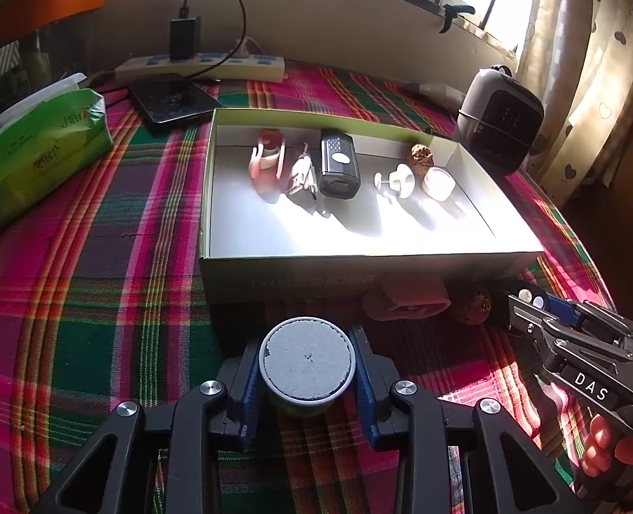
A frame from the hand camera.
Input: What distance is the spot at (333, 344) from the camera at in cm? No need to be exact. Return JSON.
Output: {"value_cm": 10}
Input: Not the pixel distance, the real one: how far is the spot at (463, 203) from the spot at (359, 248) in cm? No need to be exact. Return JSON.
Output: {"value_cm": 14}
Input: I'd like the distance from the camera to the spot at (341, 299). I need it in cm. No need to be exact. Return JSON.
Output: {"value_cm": 15}
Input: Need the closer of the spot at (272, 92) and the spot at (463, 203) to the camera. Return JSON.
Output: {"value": "spot at (463, 203)"}
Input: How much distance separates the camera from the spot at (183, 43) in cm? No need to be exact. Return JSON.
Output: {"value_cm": 28}
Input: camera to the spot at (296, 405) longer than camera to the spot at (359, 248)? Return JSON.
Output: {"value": false}
